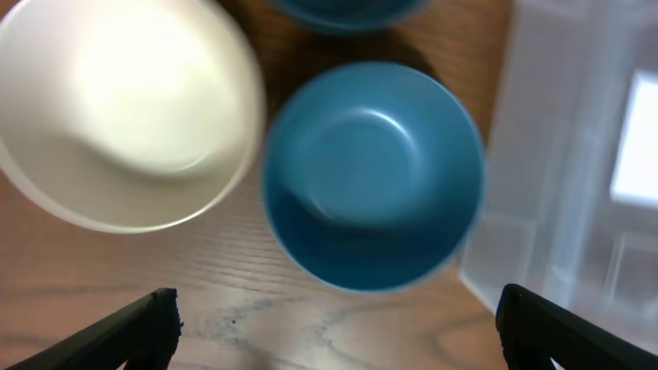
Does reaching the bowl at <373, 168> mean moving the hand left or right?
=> right
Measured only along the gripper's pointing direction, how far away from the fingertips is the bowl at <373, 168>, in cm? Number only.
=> 21
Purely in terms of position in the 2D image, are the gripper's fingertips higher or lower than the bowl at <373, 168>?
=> lower
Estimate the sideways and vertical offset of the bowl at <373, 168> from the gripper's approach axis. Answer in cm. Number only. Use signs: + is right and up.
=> 4, -5
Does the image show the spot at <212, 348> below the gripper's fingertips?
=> yes
